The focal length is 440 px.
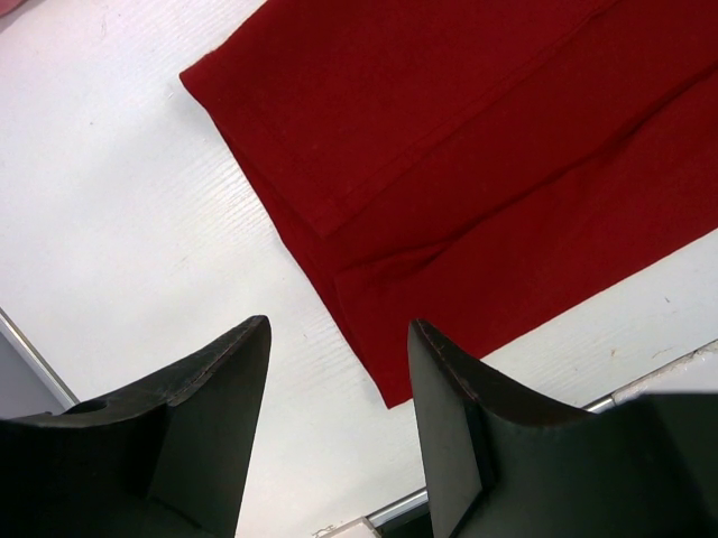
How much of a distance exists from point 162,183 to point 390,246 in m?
0.155

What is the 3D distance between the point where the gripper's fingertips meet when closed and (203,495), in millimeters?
72

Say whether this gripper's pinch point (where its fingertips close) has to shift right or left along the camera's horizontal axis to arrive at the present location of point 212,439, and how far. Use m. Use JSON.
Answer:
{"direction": "left", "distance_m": 0.025}

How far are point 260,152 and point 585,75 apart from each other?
0.198m

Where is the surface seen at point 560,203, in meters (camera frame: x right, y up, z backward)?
(0.127, 0.045, -0.268)

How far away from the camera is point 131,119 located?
278 mm

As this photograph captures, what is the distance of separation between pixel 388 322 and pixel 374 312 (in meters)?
0.012

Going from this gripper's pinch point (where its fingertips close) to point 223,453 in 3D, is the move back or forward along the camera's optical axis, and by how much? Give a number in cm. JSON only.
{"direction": "back", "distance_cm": 4.7}

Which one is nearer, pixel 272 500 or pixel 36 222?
pixel 36 222

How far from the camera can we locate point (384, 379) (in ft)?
0.985

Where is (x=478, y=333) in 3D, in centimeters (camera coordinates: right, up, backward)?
(8.2, -3.8, -29.0)

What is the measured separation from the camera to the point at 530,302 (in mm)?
283

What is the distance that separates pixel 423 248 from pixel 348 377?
10.6 centimetres

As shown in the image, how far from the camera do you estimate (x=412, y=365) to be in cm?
14.2

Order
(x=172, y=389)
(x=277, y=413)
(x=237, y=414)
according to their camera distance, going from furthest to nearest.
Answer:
(x=277, y=413) → (x=237, y=414) → (x=172, y=389)

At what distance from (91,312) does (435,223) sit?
250mm

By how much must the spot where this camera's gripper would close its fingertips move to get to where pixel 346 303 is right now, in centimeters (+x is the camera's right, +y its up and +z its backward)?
(0.0, -0.1, -14.1)

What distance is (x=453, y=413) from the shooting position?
8.8cm

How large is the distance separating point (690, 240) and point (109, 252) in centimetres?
38.0

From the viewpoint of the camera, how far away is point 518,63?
25.1 cm

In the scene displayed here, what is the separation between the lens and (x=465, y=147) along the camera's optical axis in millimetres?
265

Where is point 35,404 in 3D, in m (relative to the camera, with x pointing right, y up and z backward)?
(-0.244, -0.098, -0.332)

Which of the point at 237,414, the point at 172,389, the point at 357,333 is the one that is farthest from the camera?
the point at 357,333

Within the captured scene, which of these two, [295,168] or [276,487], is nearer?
[295,168]

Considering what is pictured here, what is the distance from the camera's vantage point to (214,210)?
288 millimetres

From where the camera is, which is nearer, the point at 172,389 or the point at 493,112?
the point at 172,389

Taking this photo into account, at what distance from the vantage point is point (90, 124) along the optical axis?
28.0cm
